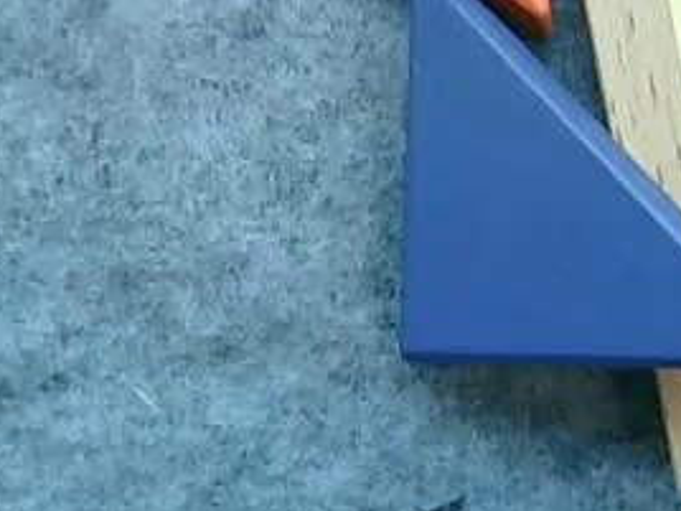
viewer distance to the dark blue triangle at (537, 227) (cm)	12.2
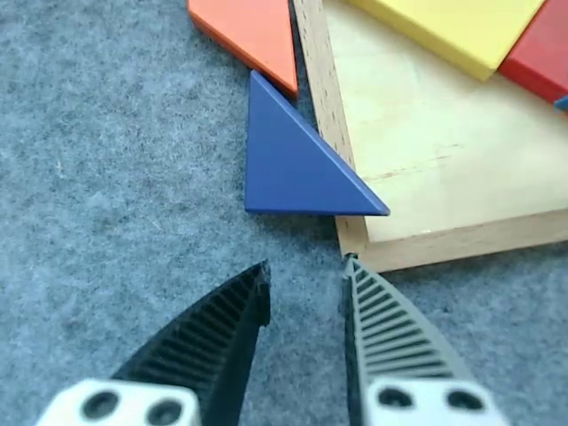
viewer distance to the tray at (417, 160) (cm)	13.3
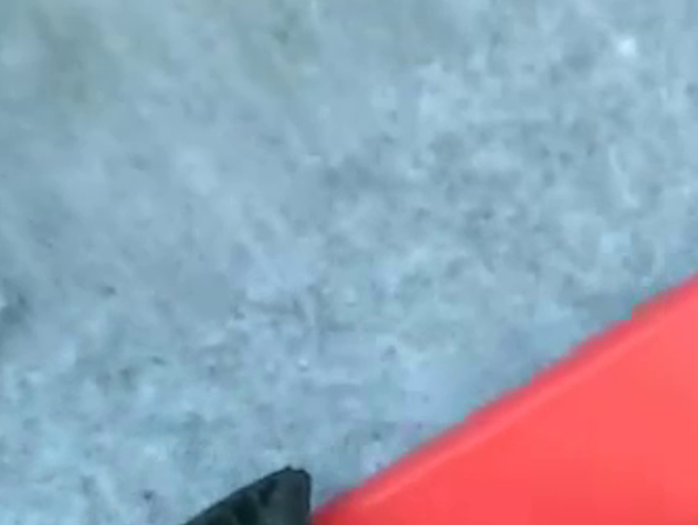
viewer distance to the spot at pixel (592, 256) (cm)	11.0
